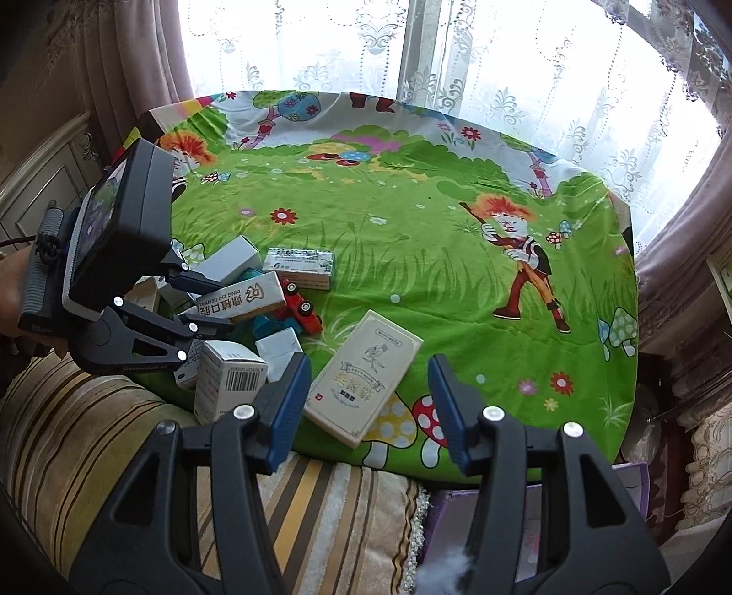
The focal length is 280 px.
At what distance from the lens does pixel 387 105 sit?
0.53 metres

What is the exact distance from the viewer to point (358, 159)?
1.543ft

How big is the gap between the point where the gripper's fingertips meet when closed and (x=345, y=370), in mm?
73

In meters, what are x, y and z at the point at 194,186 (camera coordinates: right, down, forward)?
(-0.308, -0.172, 0.400)

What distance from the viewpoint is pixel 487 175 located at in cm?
48.0

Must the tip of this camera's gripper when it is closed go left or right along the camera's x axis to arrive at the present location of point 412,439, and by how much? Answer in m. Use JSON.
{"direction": "right", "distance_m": 0.035}

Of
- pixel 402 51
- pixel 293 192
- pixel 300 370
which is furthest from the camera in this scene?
pixel 402 51

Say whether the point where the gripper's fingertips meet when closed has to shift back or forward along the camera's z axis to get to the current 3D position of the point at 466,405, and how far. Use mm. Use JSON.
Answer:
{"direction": "back", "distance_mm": 48}

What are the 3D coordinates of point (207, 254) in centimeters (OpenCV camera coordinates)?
(-20.4, -3.8, 31.0)

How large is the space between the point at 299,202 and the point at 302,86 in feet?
1.49

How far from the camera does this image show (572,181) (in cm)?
41.1

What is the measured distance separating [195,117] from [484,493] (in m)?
0.67

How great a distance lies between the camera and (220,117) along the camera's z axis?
1.575 feet

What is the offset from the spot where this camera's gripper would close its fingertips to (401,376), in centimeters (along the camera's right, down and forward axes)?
(2.1, 2.9, 6.5)

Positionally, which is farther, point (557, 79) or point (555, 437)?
point (557, 79)

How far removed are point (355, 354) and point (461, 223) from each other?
27.0 centimetres

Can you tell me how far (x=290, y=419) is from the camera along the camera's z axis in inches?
3.28

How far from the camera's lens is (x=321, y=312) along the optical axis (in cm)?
27.8

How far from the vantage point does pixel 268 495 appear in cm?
13.3

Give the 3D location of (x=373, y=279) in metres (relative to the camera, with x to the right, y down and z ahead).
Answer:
(0.003, -0.006, 0.309)

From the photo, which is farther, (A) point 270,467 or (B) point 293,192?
(B) point 293,192

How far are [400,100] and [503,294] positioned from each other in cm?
52.9

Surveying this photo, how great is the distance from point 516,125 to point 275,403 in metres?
0.71

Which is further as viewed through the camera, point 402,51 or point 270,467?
point 402,51

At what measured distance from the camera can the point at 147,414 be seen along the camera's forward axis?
0.518ft

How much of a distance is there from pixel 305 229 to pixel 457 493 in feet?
1.09

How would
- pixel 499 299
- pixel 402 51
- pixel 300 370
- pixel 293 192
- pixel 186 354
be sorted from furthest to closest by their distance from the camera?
pixel 402 51 > pixel 293 192 > pixel 499 299 > pixel 186 354 > pixel 300 370
